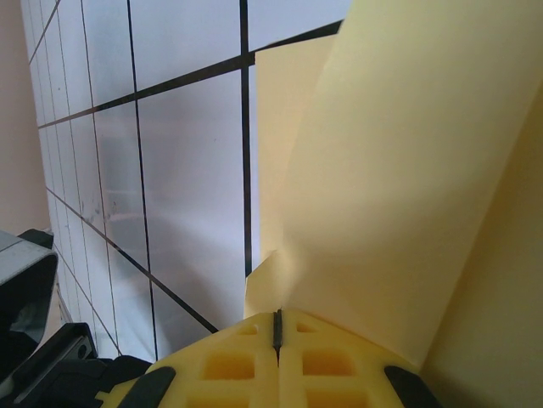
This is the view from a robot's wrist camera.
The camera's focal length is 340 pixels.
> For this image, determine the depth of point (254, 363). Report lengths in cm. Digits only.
6.7
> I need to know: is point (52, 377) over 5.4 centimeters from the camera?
yes
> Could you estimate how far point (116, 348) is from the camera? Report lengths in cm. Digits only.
29.6
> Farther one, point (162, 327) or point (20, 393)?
point (162, 327)
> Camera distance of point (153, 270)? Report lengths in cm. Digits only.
18.7
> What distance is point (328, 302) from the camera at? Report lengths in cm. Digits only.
8.2
